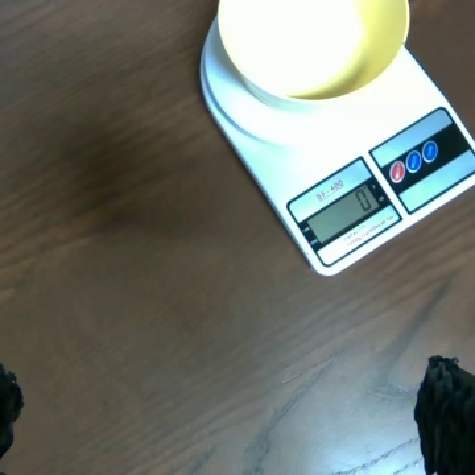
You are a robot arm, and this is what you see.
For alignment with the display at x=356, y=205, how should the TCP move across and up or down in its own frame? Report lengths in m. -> 0.098 m right; 0.043 m down
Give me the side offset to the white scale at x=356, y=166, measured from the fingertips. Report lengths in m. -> 0.099 m right
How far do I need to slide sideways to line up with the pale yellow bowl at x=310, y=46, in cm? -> 6.4 cm right
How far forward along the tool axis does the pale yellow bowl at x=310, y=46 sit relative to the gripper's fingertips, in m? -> 0.264 m
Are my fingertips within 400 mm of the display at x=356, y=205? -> yes
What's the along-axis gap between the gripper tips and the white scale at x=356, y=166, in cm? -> 23.3 cm
